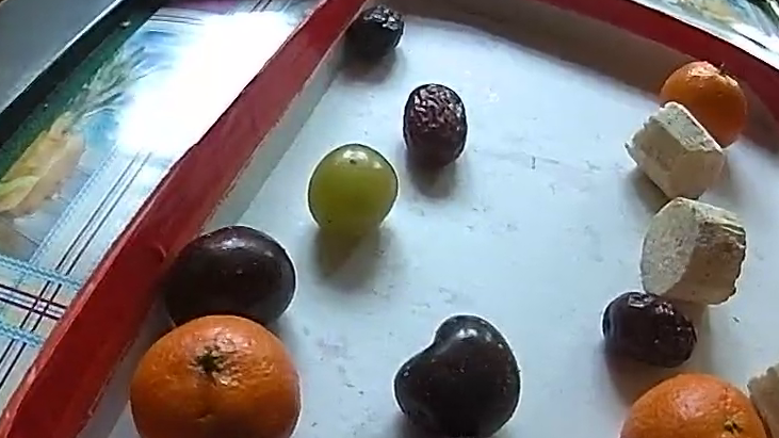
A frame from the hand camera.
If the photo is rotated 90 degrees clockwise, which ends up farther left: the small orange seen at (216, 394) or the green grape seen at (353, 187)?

the small orange

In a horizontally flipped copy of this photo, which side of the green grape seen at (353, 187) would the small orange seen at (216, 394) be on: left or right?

right

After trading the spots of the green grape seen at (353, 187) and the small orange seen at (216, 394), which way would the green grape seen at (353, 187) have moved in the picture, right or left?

left

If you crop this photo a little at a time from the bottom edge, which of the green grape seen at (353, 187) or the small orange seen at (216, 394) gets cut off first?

the small orange

